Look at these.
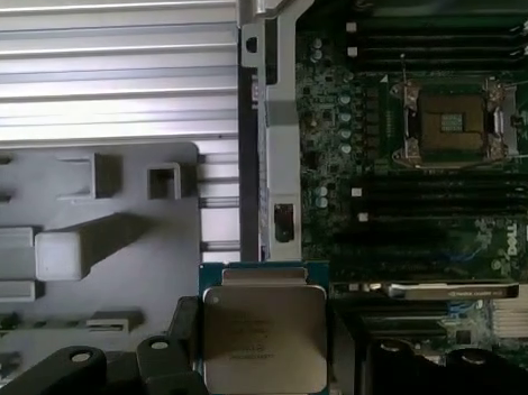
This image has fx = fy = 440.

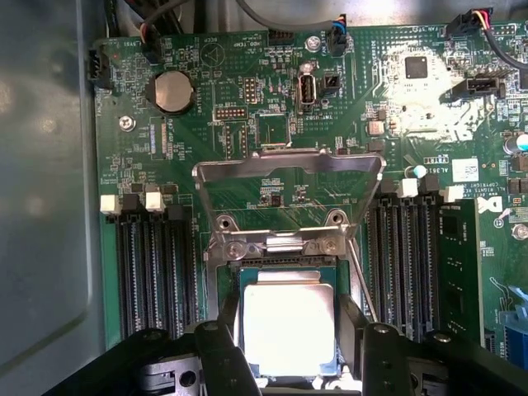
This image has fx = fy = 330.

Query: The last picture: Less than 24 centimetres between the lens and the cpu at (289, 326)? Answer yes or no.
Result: yes
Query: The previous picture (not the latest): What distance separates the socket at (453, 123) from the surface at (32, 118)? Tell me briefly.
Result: It's about 37 centimetres.
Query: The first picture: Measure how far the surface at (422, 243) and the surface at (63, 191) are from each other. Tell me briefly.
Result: It comes to 31 centimetres.
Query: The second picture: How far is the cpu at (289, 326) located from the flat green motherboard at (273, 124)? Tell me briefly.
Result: My estimate is 9 centimetres.
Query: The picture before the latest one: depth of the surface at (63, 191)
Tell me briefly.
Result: The surface at (63, 191) sits about 38 centimetres away.
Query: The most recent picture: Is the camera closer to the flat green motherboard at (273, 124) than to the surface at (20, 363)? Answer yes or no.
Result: no
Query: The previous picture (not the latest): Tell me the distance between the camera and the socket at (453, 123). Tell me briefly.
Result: Looks like 38 centimetres.
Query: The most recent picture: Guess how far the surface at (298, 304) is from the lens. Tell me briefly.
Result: It's roughly 14 centimetres from the lens.
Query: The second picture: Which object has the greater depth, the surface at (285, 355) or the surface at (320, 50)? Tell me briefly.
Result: Looks like the surface at (320, 50).
